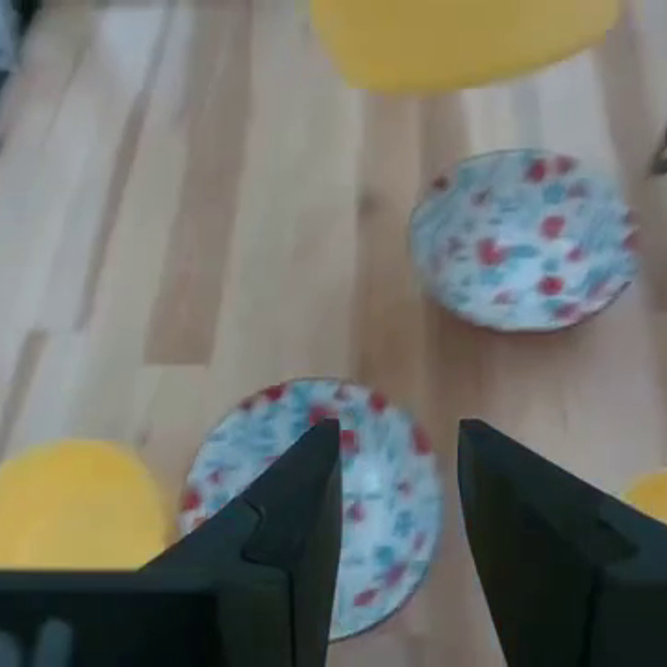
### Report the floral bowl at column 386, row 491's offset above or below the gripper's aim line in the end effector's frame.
Go 0.128 metres down.

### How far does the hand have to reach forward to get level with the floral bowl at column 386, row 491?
Still 0.166 metres.

